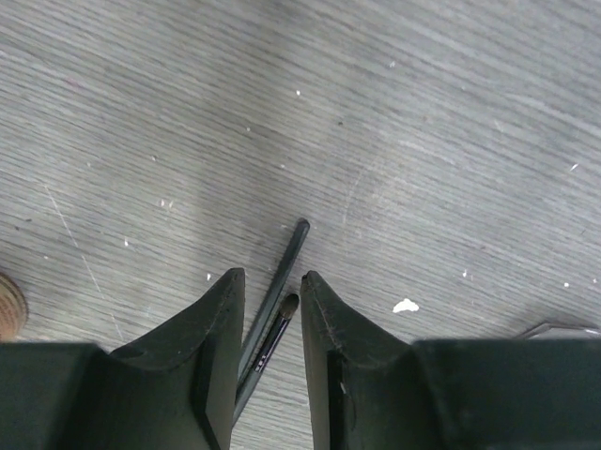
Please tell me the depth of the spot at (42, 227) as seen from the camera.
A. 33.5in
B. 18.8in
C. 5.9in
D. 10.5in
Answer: C.
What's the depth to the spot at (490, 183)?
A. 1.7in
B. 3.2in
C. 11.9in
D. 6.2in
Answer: D.
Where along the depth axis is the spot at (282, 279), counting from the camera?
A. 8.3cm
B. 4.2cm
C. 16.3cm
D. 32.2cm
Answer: C.
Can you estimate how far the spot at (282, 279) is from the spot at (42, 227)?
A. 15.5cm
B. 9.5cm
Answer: B.
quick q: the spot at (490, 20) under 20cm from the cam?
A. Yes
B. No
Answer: A.
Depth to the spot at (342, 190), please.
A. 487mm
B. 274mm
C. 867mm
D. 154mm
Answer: D.
